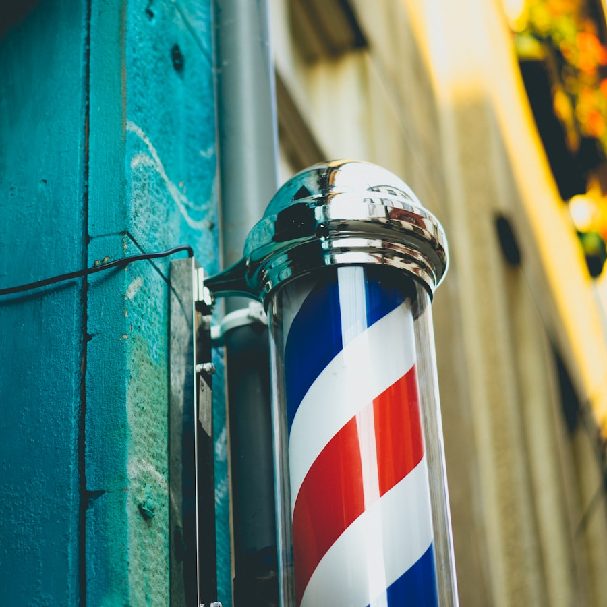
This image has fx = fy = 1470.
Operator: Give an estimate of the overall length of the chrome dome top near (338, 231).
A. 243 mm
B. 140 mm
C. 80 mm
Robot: A
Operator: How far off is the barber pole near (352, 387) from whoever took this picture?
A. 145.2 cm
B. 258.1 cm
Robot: A
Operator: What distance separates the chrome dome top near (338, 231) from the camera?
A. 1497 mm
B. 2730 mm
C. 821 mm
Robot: A
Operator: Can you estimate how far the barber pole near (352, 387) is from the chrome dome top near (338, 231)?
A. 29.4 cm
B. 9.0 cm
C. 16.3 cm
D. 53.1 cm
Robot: C
